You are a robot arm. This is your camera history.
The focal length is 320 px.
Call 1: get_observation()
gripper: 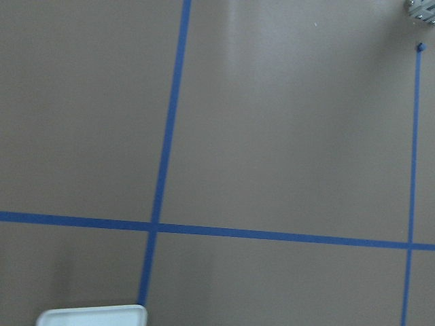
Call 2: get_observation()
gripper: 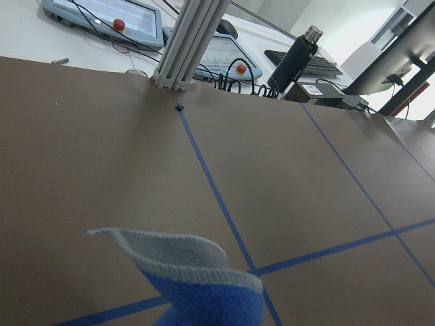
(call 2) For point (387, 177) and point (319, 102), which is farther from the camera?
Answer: Point (319, 102)
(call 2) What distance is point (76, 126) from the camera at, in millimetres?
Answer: 461mm
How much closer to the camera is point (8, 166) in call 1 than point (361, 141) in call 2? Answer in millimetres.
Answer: 542mm
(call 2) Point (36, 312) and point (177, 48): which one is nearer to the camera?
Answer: Point (36, 312)
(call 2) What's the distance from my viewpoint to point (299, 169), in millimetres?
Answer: 643mm
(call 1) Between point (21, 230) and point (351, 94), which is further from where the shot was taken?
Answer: Point (351, 94)
